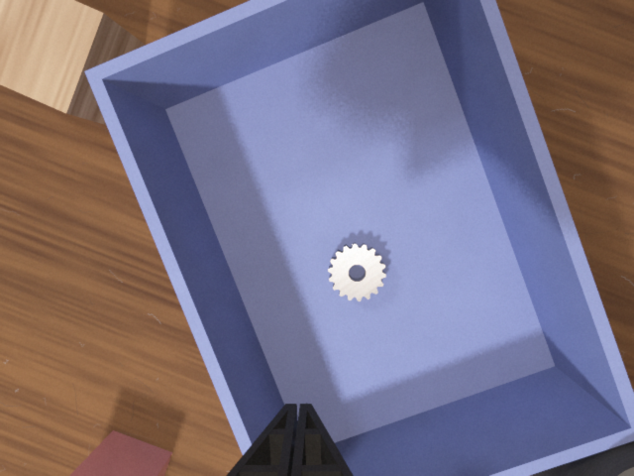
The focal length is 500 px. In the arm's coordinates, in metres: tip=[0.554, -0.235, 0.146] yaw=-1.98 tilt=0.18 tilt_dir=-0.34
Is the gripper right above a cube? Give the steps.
Cube: at (57, 52)
Where the gripper would land: (320, 316)
Error right in the image ≈ -0.097 m
Error up in the image ≈ 0.116 m
Image right, in the arm's axes = (cos(yaw), sin(yaw)) = (cos(-1.98), sin(-1.98)) = (-0.398, -0.917)
Image up, in the arm's axes = (-sin(yaw), cos(yaw)) = (0.917, -0.398)
Move = error right × image right + error up × image up = -0.097 × (-0.398, -0.917) + 0.116 × (0.917, -0.398) = (0.145, 0.043) m
Target = tip + move = (0.554, -0.235) + (0.145, 0.043) = (0.699, -0.192) m
Distance to move = √(0.145² + 0.043²) = 0.151 m
Lined up (within 0.02 m)? 0.151 ≥ 0.02, so no
